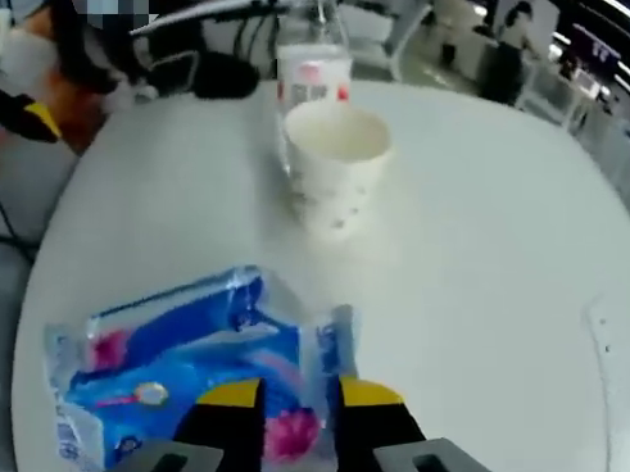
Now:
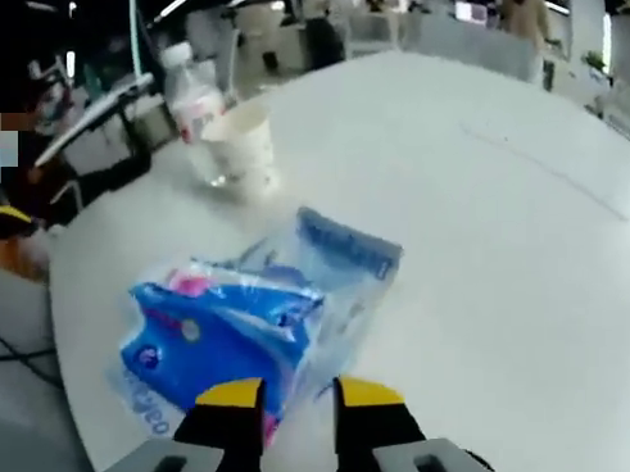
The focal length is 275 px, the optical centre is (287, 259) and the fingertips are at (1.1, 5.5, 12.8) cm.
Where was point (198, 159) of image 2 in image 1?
[281, 134]
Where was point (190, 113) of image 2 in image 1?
[294, 73]
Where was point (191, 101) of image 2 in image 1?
[302, 59]
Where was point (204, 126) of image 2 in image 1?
[304, 102]
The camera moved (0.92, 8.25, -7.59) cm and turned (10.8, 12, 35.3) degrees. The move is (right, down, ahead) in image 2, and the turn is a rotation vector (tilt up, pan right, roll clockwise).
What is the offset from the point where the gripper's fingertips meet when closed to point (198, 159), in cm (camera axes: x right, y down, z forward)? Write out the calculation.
Match in image 1: (281, 134)
Lens distortion: small
Corrected for the turn = (281, 134) rotated by (-10.8, -12, -35.3) degrees = (172, 228)
Disparity in y = 228 - 159 = 69 px
Pixels from centre = 228 - 259 = -31 px
Depth = (focal length · move down - pixels from centre · move ahead) / disparity = (275 · 8.25 - (-31) · (-7.59)) / 69 = (2268.75 - 235.29) / 69 = 2033.46 / 69 = 29.5 cm
Right of the camera ≈ -10.5 cm
Down from the camera ≈ -11.7 cm
Offset = (right, down, depth) - fingertips = (-10.5, -11.7, 29.5) - (1.1, 5.5, 12.8) = (-11.6, -17.2, 16.7) cm
Between the fingers? no
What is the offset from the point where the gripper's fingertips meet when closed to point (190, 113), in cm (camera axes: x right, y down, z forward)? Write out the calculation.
Match in image 1: (294, 73)
Lens distortion: too large to triangulate
Depth by eye ≈ 23.8 cm
Right of the camera ≈ -9.8 cm
Down from the camera ≈ -14.8 cm
Offset = (right, down, depth) - fingertips = (-9.8, -14.8, 23.8) - (1.1, 5.5, 12.8) = (-10.9, -20.3, 11.0) cm
Between the fingers? no
